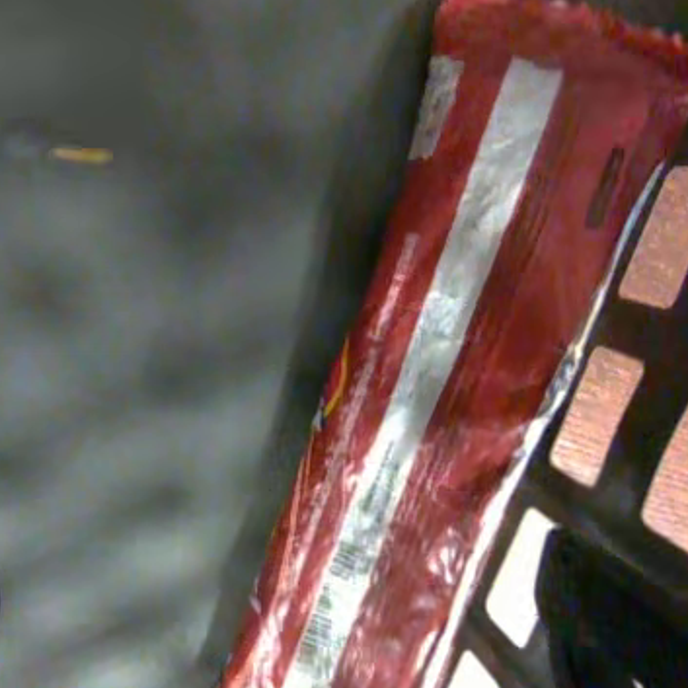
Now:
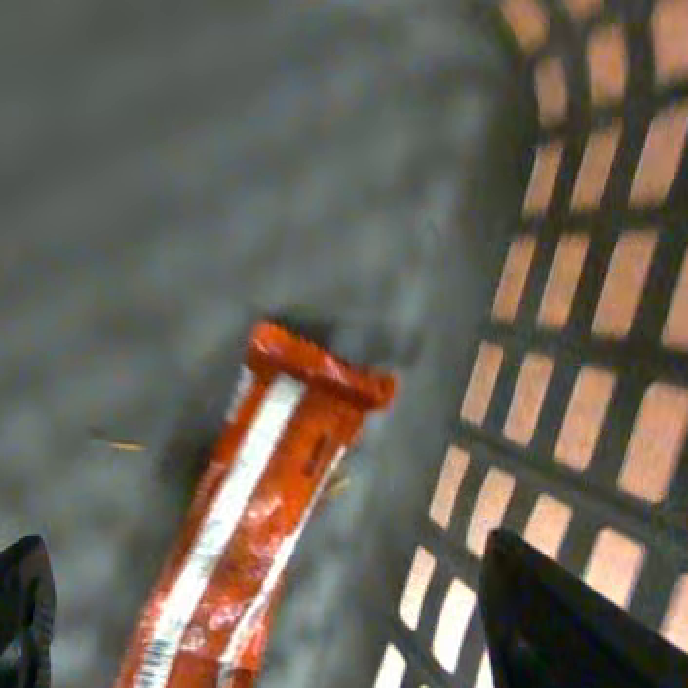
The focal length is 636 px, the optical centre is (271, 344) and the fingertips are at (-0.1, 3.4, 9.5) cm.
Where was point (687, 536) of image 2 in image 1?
out of view
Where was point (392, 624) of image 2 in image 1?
[537, 478]
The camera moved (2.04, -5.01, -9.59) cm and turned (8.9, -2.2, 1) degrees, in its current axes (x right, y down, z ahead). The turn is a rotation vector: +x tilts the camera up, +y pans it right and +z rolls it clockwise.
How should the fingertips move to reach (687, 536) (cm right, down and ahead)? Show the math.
Match in image 1: out of view, so can't triangulate
Depth by eye ~ 13.4 cm
Right of the camera = (x - centre x) * depth / focal length = (687 - 271) * 13.4 / 636 = 8.8 cm
Down from the camera = (y - centre y) * depth / focal length = (536 - 344) * 13.4 / 636 = 4.0 cm
Offset = (right, down, depth) - fingertips = (8.8, 4.0, 13.4) - (-0.1, 3.4, 9.5) = (8.9, 0.6, 3.9) cm
Between the fingers? no
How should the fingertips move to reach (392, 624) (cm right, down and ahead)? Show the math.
Match in image 1: (537, 478)
Lens distortion: small
Corrected for the turn = (537, 478) rotated by (-8.9, 2.2, -1) degrees = (583, 584)
Disparity in x = 583 - 392 = 191 px
Pixels from centre = 583 - 271 = 312 px
Depth = (focal length * move right - pixels from centre * move ahead) / disparity = (636 * 2.04 - 312 * (-9.59)) / 191 = (1297.44 - (-2992.08)) / 191 = 4289.52 / 191 = 22.5 cm
Right of the camera = (x - centre x) * depth / focal length = (392 - 271) * 22.5 / 636 = 4.3 cm
Down from the camera = (y - centre y) * depth / focal length = (624 - 344) * 22.5 / 636 = 9.9 cm
Offset = (right, down, depth) - fingertips = (4.3, 9.9, 22.5) - (-0.1, 3.4, 9.5) = (4.4, 6.5, 13.0) cm
Between the fingers? no
